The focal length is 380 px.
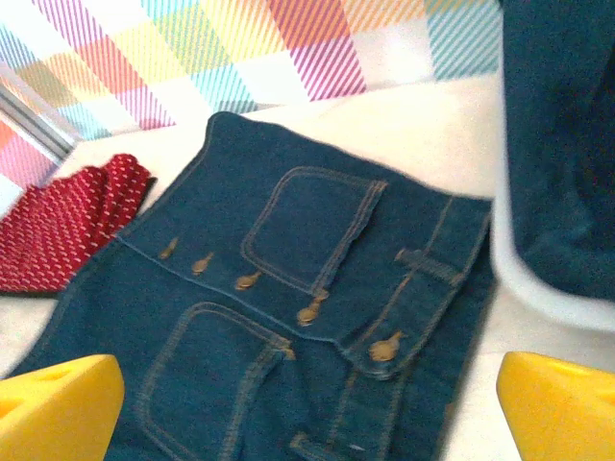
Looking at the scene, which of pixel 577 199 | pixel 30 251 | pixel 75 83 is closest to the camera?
pixel 577 199

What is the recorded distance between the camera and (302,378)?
0.294m

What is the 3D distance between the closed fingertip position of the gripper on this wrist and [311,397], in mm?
211

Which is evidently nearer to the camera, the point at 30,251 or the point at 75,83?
the point at 30,251

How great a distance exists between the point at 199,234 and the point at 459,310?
0.978ft

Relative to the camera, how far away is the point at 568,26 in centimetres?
25.8

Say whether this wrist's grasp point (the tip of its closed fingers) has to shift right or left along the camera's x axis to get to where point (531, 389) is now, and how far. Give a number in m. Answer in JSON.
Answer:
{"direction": "right", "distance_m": 0.048}

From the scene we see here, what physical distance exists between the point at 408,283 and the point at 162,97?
1.714ft

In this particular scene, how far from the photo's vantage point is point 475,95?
1.368ft

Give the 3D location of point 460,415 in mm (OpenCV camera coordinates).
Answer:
(106, 124, 252)

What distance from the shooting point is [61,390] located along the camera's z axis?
73mm

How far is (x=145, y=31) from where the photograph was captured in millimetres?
526

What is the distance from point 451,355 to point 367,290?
8.2 cm

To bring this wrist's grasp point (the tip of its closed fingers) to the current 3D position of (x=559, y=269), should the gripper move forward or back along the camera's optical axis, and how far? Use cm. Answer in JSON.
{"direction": "forward", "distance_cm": 8.4}

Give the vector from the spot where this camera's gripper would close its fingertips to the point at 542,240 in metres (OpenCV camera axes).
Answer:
(0.119, -0.031, 0.096)

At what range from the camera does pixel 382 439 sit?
25.1 centimetres

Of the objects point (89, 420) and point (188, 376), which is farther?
point (188, 376)

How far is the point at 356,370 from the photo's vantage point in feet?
0.930

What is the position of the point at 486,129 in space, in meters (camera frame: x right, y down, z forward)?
(0.189, -0.105, 0.385)

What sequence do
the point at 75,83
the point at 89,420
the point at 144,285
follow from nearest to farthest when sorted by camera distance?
the point at 89,420 → the point at 144,285 → the point at 75,83

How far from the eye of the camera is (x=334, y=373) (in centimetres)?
28.8

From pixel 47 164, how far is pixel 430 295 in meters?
0.857

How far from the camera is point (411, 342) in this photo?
279mm

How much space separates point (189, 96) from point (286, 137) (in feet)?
0.774

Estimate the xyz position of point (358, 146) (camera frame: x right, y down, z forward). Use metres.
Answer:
(0.066, -0.101, 0.445)

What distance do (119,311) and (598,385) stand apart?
44.1cm

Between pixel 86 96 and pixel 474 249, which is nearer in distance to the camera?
pixel 474 249
